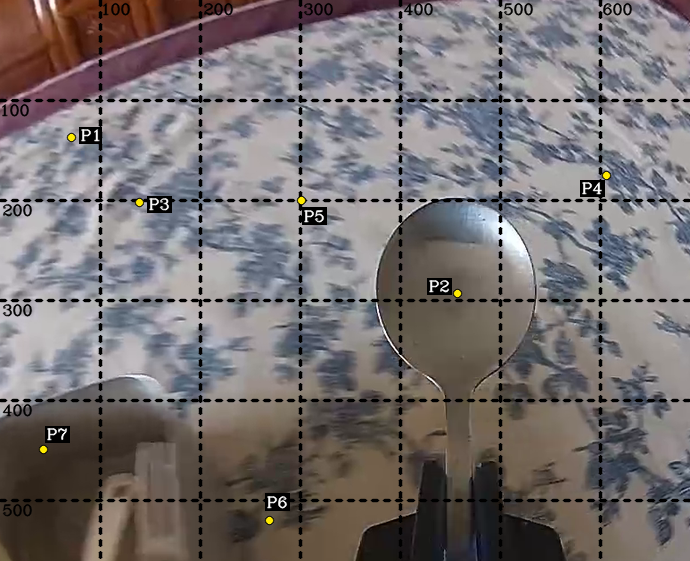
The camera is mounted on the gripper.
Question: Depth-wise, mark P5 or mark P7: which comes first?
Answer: mark P7

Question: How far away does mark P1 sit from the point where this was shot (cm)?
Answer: roughly 51.0 cm

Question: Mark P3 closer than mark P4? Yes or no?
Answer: no

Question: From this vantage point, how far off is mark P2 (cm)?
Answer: roughly 15.0 cm

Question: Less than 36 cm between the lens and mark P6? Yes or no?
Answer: yes

